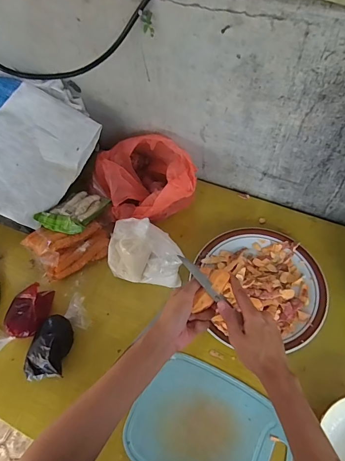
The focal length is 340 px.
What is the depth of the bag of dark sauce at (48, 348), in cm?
59.5
